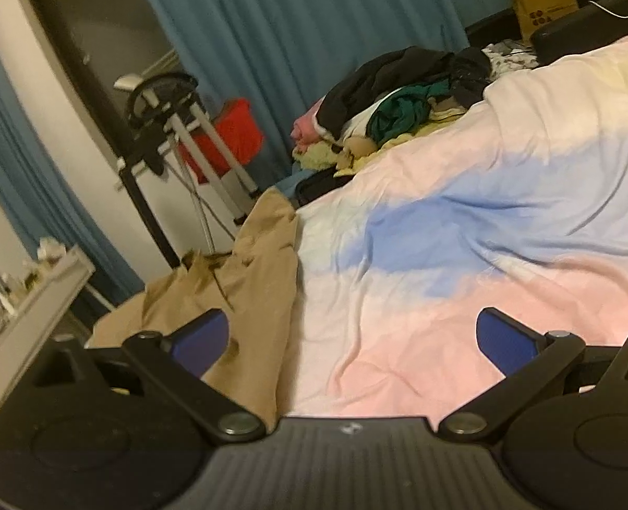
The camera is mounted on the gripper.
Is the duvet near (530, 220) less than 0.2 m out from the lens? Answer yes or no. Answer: no
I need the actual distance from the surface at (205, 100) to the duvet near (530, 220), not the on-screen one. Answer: 138.6 cm
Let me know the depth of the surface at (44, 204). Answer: 171.1 cm
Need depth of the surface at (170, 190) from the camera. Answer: 177.6 cm
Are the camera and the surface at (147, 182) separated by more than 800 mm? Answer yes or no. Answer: yes
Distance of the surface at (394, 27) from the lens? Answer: 135.8 cm
